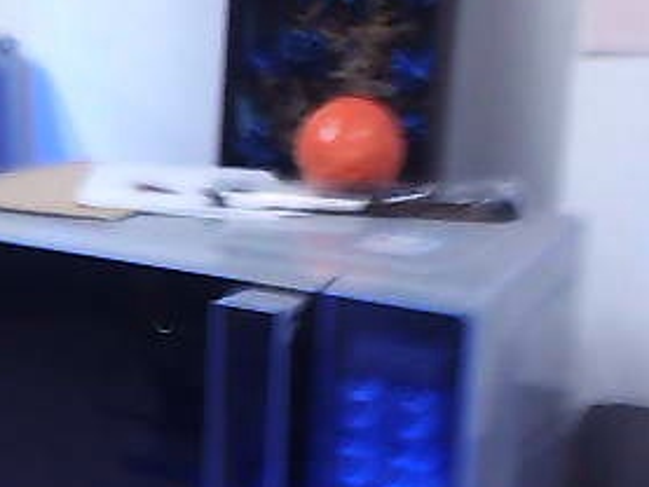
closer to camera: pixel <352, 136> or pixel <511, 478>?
pixel <511, 478>
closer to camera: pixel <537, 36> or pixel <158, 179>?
pixel <158, 179>
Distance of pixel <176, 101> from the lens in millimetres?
1191
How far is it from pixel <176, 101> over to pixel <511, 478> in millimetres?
693
